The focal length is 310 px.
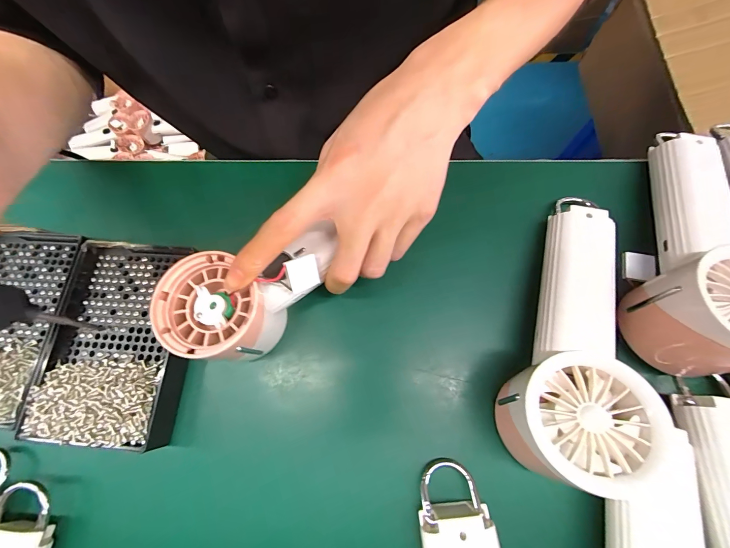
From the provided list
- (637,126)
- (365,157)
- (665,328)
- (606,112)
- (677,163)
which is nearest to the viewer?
(365,157)

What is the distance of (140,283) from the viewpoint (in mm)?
231

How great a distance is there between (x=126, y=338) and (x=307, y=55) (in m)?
0.24

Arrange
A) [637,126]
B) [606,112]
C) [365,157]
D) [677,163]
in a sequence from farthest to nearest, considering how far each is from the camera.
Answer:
1. [606,112]
2. [637,126]
3. [677,163]
4. [365,157]

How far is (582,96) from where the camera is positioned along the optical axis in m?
0.86

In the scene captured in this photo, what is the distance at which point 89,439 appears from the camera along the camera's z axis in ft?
0.63

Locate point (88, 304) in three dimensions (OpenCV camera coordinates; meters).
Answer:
(-0.204, 0.022, 0.228)

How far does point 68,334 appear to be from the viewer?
0.728ft

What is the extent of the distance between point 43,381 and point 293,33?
290 millimetres

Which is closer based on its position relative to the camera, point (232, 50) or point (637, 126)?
point (232, 50)

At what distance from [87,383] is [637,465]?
0.31m

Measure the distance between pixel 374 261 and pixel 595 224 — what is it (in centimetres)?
15.7

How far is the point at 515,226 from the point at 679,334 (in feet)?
0.46

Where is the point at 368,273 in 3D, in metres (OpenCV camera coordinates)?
(0.002, -0.001, 0.194)

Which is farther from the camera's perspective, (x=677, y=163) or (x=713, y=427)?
(x=677, y=163)

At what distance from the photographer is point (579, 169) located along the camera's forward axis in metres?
0.26

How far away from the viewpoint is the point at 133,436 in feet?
0.63

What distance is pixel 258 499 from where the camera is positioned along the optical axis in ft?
0.97

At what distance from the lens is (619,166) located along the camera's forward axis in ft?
0.84

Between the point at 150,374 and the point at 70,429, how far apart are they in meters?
0.05

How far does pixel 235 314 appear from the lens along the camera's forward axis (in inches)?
7.34

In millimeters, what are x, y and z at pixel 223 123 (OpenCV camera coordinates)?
(-124, -132, 272)

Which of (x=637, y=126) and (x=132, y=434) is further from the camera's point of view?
(x=637, y=126)
